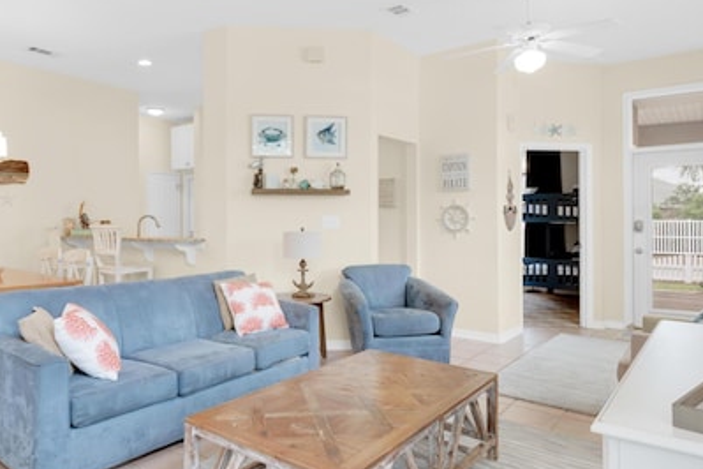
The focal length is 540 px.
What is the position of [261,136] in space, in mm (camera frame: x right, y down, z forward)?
(-840, -904, 4820)

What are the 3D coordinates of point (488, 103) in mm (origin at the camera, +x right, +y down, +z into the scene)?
(1345, -1329, 5552)

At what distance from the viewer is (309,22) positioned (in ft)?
15.4

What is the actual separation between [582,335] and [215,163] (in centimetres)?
420

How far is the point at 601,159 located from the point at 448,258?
2184 mm

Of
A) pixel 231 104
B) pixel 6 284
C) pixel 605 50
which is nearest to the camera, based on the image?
pixel 6 284

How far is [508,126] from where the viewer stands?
577cm

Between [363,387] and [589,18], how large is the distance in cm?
401

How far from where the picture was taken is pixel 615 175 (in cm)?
640

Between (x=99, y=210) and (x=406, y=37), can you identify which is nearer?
(x=406, y=37)

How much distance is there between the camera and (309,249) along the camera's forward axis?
14.9 feet

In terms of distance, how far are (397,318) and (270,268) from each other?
4.23ft

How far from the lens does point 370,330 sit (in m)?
4.21

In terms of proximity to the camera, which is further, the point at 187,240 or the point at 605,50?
the point at 605,50

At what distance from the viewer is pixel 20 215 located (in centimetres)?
556

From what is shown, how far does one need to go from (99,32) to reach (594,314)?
6071 millimetres

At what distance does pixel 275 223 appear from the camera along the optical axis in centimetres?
492

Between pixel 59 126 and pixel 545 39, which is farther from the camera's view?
pixel 59 126

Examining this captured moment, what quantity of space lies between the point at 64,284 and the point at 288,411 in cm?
233

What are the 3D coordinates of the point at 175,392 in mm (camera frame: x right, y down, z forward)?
(-945, 837, 2786)

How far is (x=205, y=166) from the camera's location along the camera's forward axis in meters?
4.95

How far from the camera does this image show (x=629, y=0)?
458 centimetres

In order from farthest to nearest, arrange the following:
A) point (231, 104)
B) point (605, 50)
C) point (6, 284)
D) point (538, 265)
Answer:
point (538, 265) > point (605, 50) > point (231, 104) > point (6, 284)
